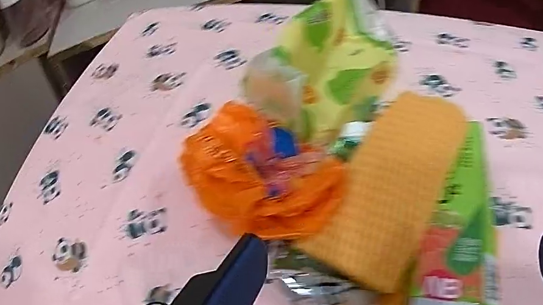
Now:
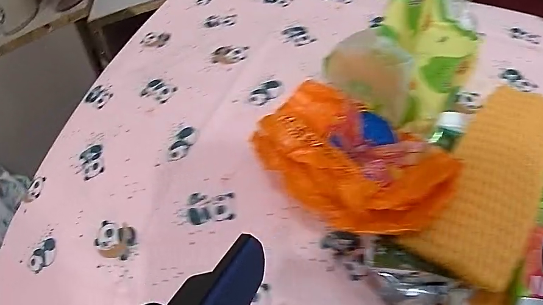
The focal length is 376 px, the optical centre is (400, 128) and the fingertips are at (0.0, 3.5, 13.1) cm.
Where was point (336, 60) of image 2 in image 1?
[250, 81]
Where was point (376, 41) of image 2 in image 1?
[268, 61]
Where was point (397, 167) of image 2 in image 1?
[298, 177]
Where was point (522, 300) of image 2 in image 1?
[416, 300]
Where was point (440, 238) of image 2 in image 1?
[330, 242]
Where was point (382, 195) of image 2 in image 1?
[270, 203]
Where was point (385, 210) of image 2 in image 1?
[274, 217]
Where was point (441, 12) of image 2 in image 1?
[355, 26]
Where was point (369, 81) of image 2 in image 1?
[271, 99]
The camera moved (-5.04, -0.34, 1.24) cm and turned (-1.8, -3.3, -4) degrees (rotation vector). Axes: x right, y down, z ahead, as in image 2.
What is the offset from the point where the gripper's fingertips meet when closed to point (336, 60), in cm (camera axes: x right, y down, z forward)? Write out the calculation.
Same point in image 1: (250, 81)
Lens distortion: too large to triangulate
Depth ≈ 25.2 cm
Right of the camera = (x − centre x) × depth / focal length = (336 − 400) × 25.2 / 376 = -4.3 cm
Down from the camera = (y − centre y) × depth / focal length = (60 − 128) × 25.2 / 376 = -4.6 cm
Offset = (right, down, depth) − fingertips = (-4.3, -4.6, 25.2) − (0.0, 3.5, 13.1) = (-4.3, -8.1, 12.1) cm
Between the fingers? no
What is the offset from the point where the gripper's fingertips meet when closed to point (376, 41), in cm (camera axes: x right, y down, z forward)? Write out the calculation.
Same point in image 1: (268, 61)
Lens distortion: too large to triangulate
Depth ≈ 20.3 cm
Right of the camera = (x − centre x) × depth / focal length = (376 − 400) × 20.3 / 376 = -1.3 cm
Down from the camera = (y − centre y) × depth / focal length = (41 − 128) × 20.3 / 376 = -4.7 cm
Offset = (right, down, depth) − fingertips = (-1.3, -4.7, 20.3) − (0.0, 3.5, 13.1) = (-1.3, -8.2, 7.2) cm
Between the fingers? no
